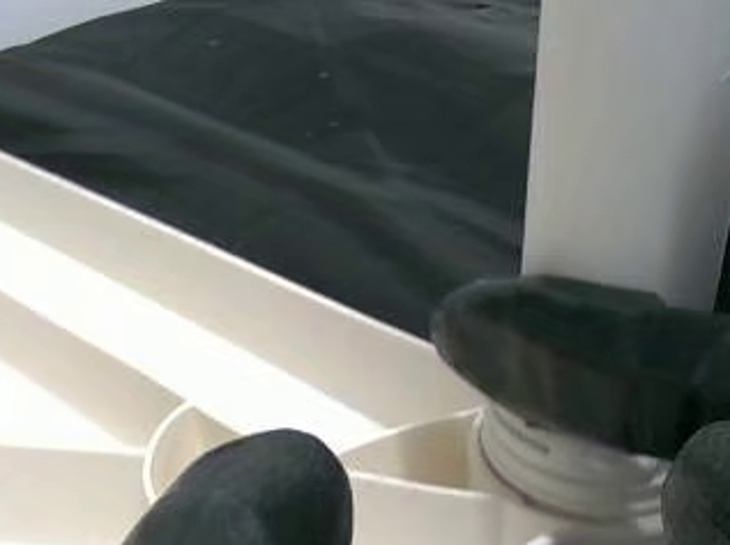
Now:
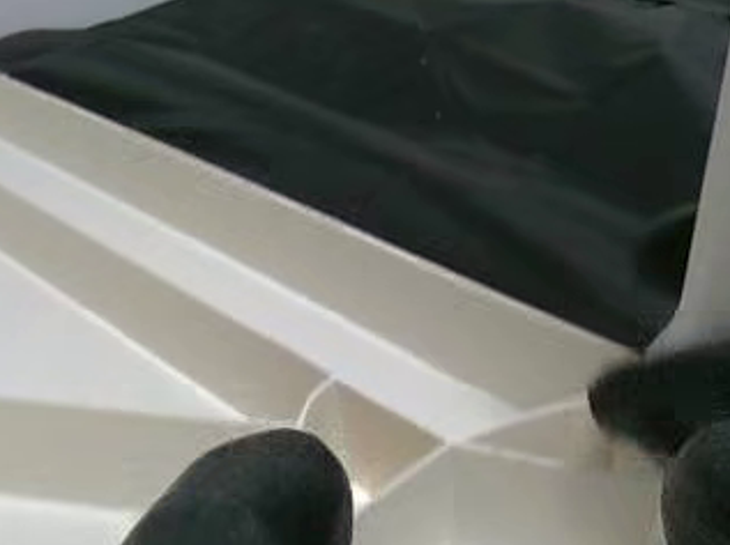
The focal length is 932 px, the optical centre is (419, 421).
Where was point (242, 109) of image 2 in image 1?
[140, 131]
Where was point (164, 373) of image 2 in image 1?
[37, 399]
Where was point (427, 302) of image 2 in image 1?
[298, 320]
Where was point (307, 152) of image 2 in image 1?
[202, 174]
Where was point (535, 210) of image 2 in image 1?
[424, 226]
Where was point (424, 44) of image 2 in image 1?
[329, 64]
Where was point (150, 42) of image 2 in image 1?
[53, 66]
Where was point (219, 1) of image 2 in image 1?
[127, 23]
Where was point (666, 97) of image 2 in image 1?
hidden
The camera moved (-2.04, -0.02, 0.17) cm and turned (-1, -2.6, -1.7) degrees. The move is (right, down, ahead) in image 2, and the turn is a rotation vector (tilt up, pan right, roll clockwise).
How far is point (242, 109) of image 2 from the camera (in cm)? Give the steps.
Same point in image 1: (140, 131)
Lens distortion: small
Corrected for the turn = (140, 131) rotated by (1, 2.6, 1.7) degrees = (193, 109)
Shift in x = 193 - 242 = -49 px
Pixels from centre = 193 - 419 = -226 px
Depth = (focal length * move right - pixels from centre * move ahead) / shift = (932 * (-2.04) - (-226) * 0.17) / (-49) = (-1901.28 - (-38.42)) / (-49) = -1862.86 / (-49) = 38.0 cm
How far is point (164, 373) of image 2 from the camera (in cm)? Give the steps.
Same point in image 1: (37, 399)
Lens distortion: small
Corrected for the turn = (37, 399) rotated by (1, 2.6, 1.7) degrees = (86, 373)
Shift in x = 86 - 164 = -78 px
Pixels from centre = 86 - 419 = -333 px
Depth = (focal length * move right - pixels from centre * move ahead) / shift = (932 * (-2.04) - (-333) * 0.17) / (-78) = (-1901.28 - (-56.61)) / (-78) = -1844.67 / (-78) = 23.6 cm
